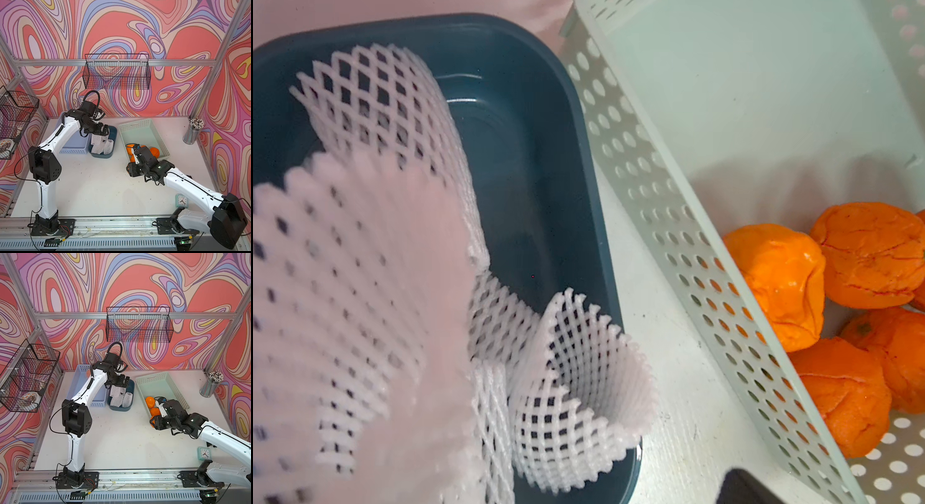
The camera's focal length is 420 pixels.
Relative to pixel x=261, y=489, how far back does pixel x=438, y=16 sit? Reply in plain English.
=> The gap is 11.1 cm.
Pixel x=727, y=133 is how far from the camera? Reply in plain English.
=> It's 30.8 cm away.
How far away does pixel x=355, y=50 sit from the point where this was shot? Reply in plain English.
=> Approximately 16.0 cm.
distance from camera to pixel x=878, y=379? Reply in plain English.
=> I'd estimate 27.7 cm.
